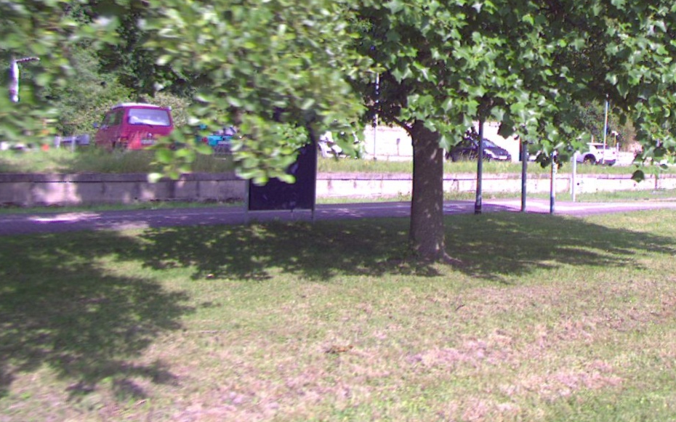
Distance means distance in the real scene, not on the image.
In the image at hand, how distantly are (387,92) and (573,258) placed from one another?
220 inches

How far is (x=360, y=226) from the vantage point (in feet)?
44.8

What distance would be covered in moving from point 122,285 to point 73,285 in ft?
1.79

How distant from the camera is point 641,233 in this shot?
13.8 m

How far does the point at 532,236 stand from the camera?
43.2 ft

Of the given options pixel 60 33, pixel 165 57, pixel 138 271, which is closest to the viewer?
pixel 165 57

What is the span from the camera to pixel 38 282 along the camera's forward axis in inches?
355

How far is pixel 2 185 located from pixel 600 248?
16842mm

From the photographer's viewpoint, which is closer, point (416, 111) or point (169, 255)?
point (416, 111)

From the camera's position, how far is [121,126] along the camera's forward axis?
24656 millimetres

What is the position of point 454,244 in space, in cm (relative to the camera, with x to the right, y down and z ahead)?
(198, 54, 1208)

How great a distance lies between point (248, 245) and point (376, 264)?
2.50 metres

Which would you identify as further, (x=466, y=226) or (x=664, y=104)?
(x=466, y=226)

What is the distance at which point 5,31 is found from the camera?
250 cm

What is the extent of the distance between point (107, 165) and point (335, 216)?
37.1 ft

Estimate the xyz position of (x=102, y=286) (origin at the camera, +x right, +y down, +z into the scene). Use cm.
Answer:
(-269, 83, 895)

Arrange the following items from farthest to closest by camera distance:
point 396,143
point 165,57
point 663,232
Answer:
point 396,143
point 663,232
point 165,57

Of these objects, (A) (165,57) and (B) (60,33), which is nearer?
(A) (165,57)

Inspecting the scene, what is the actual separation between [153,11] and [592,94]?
23.8ft

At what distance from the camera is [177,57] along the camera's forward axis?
8.34 ft

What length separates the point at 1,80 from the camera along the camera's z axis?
2.67 meters

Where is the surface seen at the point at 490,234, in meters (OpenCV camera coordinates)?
(2.88, 0.42, 13.45)

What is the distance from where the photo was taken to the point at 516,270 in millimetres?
9284
